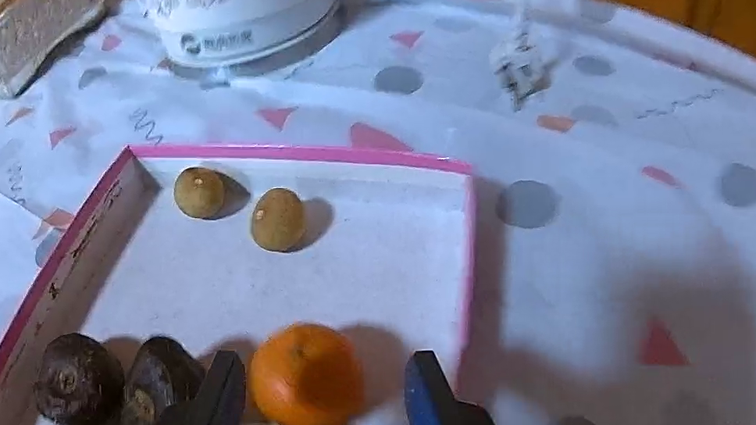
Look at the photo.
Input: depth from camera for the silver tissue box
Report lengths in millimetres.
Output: ~385 mm.
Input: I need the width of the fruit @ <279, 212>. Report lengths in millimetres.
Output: ~24 mm.
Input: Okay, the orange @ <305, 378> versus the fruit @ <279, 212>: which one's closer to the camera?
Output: The orange.
